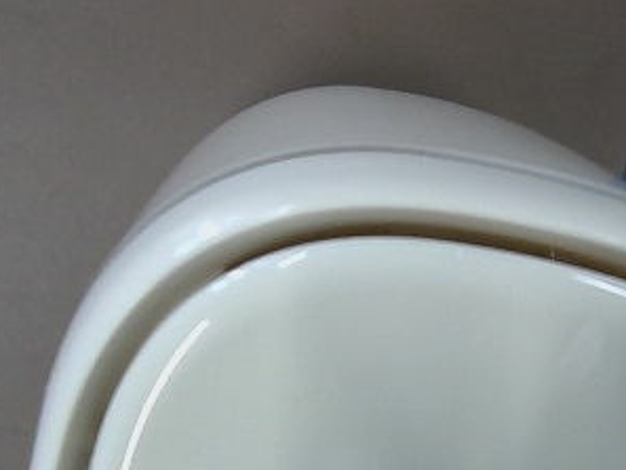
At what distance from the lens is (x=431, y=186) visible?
0.136m

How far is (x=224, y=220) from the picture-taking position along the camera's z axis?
135 millimetres

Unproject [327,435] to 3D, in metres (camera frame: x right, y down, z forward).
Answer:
(0.002, 0.029, 0.141)

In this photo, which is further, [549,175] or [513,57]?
[513,57]

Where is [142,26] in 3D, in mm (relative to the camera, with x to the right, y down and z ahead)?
(-43, -53, 259)

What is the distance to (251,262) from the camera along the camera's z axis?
0.133 meters

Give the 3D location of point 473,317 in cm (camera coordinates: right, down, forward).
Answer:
(2.2, 1.1, 13.5)

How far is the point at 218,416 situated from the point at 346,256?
0.030 metres

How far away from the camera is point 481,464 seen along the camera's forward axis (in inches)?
5.60

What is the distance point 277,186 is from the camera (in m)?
0.136

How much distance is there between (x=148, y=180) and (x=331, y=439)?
5.68 inches

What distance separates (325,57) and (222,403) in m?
0.143

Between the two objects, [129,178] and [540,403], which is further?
[129,178]

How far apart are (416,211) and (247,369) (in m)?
0.032

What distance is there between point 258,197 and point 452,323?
0.032 meters

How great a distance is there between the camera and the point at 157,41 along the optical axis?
26.0cm

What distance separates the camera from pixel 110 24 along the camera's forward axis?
0.849 feet

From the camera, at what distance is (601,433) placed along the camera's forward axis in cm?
14.1

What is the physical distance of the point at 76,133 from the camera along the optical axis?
10.48 inches

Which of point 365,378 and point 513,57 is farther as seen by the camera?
point 513,57

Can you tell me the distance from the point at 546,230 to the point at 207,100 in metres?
0.147
